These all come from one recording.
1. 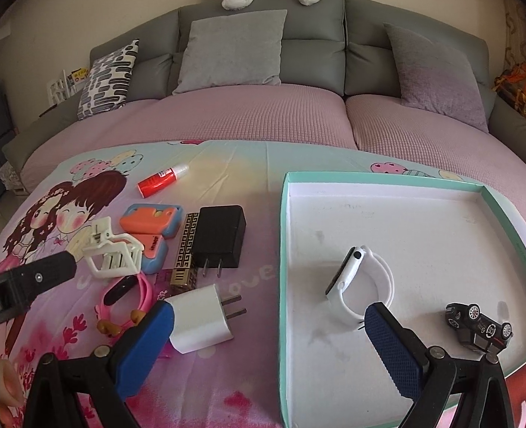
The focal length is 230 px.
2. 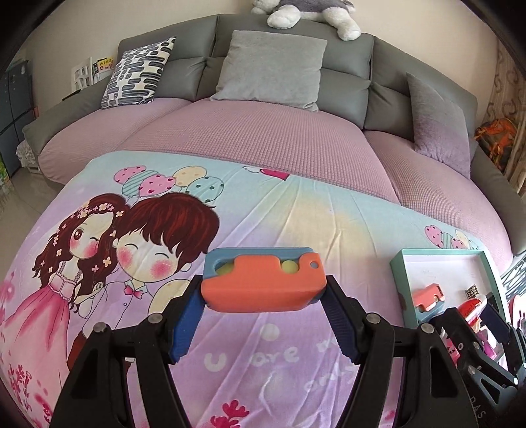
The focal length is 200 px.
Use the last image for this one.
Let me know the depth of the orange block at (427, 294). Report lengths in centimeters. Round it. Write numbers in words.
Eighteen centimetres
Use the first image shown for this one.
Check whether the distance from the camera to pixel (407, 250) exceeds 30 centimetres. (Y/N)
N
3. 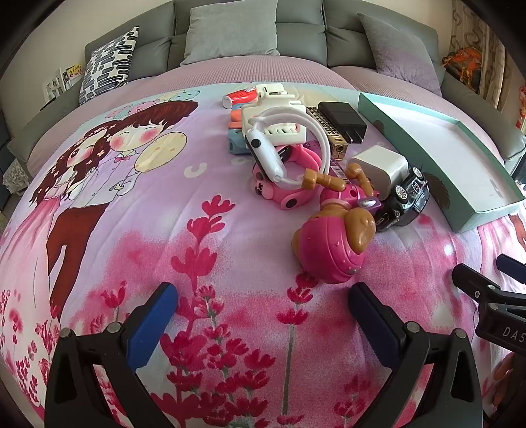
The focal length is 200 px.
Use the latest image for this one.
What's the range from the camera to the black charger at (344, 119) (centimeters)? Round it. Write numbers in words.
Eighteen centimetres
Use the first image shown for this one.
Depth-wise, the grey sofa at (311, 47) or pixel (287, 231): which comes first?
Pixel (287, 231)
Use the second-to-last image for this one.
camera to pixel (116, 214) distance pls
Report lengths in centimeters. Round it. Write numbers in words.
Twenty-four centimetres
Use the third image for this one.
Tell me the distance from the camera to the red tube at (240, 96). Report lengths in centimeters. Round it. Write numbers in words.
Twenty-three centimetres
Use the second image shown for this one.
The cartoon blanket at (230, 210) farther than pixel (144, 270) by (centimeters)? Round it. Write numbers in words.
Seven centimetres
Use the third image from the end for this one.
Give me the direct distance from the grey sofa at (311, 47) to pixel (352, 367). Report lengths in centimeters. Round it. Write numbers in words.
Ninety-nine centimetres
